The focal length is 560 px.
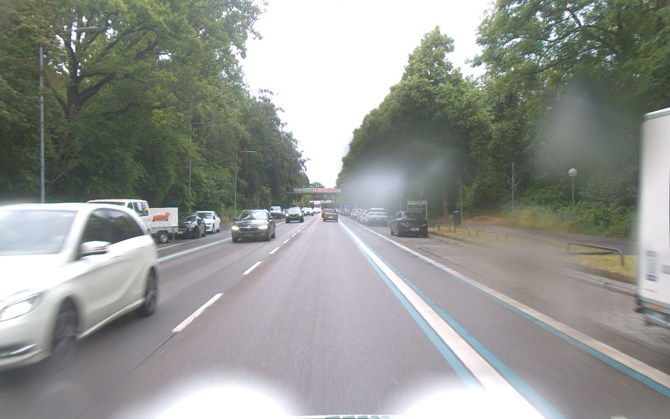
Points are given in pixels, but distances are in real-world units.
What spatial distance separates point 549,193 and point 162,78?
2741cm

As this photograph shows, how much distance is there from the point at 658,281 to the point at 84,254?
6203 millimetres

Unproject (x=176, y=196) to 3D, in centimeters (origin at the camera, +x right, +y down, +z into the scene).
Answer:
(-1315, -73, 4504)

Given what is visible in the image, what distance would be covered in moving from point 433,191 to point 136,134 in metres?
45.7

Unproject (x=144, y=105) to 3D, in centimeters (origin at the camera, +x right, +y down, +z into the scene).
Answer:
(-995, -485, 2868)

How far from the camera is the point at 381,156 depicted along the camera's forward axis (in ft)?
158

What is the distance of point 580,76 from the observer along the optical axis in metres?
21.4

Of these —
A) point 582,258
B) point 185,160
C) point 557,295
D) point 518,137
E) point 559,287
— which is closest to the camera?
point 557,295

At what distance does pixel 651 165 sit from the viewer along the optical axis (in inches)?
238

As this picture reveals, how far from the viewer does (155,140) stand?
3822 centimetres

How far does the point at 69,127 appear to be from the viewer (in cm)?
2866

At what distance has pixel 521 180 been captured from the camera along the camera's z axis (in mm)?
42618

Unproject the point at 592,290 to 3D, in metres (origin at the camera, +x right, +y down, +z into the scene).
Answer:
(4.99, 1.60, 11.19)

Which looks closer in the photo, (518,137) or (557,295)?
(557,295)

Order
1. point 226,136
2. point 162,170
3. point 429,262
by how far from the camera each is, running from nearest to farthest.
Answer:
point 429,262 → point 162,170 → point 226,136

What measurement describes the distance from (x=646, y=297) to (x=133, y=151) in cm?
2987

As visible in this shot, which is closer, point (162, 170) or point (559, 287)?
point (559, 287)

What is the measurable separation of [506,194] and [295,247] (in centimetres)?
2645

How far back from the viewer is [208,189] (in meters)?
48.4

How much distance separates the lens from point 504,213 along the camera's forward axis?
143 feet

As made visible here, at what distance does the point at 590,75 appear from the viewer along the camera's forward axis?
20.4 meters

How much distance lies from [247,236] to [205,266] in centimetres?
1140

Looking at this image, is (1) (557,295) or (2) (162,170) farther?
(2) (162,170)
